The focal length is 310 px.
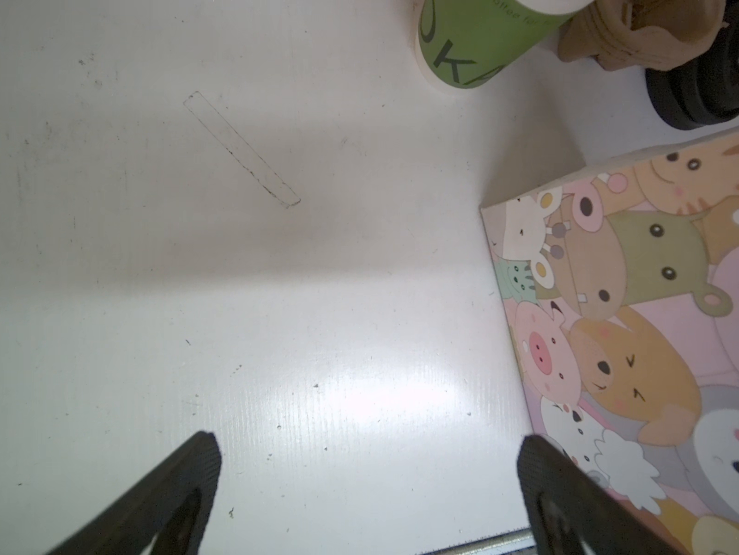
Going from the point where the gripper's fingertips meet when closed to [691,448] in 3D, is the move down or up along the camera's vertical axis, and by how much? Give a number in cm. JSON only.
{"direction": "down", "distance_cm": 2.2}

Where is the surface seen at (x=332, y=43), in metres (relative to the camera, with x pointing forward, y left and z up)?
(0.215, 0.026, 0.152)

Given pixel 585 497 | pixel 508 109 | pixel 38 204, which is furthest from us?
pixel 508 109

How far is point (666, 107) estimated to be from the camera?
0.872 feet

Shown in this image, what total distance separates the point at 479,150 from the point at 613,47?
3.90 inches

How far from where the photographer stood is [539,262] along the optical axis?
7.63 inches

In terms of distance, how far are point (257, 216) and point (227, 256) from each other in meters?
0.032

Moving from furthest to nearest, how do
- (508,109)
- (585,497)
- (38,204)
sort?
(508,109)
(38,204)
(585,497)

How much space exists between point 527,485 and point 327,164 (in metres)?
0.198

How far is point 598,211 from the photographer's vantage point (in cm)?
14.8

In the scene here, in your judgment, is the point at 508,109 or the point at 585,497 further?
the point at 508,109

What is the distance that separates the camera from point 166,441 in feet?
0.665

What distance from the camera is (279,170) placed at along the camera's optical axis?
0.211 metres

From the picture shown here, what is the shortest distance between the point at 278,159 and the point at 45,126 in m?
0.132

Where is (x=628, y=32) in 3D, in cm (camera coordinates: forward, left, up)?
(19.7, -16.6, 14.7)

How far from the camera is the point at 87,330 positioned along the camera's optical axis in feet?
0.627

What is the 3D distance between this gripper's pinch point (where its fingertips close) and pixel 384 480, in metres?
0.170

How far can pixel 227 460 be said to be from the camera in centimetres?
21.1

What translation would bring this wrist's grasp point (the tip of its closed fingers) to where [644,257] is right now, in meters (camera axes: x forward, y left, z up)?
(0.041, -0.121, 0.059)

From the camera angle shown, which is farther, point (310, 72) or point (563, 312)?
point (310, 72)

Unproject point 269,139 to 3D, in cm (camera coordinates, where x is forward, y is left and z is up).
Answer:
(20.9, 6.8, 8.7)

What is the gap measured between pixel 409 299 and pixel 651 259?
0.138m

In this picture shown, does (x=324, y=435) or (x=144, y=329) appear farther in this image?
(x=324, y=435)

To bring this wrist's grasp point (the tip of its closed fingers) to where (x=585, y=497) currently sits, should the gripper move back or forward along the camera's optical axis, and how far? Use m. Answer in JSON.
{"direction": "back", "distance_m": 0.026}

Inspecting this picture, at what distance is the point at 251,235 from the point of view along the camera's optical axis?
20.9 centimetres

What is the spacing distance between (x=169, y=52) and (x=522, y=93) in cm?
25.3

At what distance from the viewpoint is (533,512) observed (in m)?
0.087
